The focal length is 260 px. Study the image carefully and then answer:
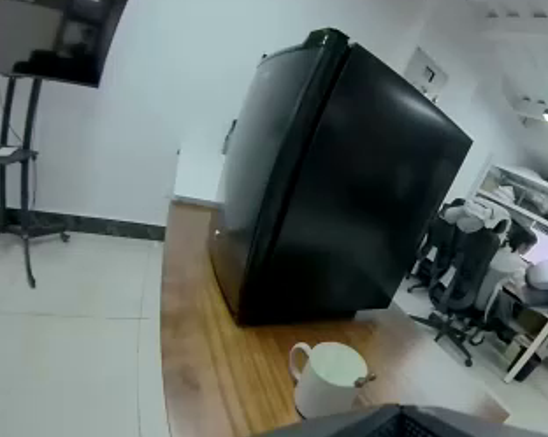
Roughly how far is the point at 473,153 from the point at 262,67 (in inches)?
121.53

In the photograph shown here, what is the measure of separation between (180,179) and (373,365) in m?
1.01

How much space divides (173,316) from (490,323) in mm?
1823

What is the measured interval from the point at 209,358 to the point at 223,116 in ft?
5.89

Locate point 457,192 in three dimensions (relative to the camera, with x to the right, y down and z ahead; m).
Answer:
(2.151, -0.428, 2.735)

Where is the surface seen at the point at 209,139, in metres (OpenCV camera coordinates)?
(-0.450, -0.539, 1.970)

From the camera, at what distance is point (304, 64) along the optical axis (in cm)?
38.4

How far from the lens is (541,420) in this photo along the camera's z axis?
0.85 metres

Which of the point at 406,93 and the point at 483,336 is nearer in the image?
the point at 406,93

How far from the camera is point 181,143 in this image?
1.94m

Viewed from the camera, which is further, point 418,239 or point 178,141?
point 178,141

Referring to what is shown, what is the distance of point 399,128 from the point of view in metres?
0.41

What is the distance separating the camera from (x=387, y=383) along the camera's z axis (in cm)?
38.8

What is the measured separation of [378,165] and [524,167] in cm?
440.5

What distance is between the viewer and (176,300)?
505 mm

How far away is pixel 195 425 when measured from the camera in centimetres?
28.3

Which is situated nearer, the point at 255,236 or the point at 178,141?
the point at 255,236

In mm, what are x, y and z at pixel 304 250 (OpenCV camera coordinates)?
(50, 52, 455)

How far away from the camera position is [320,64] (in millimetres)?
354

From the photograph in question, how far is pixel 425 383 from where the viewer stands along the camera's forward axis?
15.50 inches

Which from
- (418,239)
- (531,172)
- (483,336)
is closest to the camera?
(418,239)

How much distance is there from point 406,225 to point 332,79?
31.5 cm

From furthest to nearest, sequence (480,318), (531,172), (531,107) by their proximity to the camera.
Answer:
(531,172) → (531,107) → (480,318)
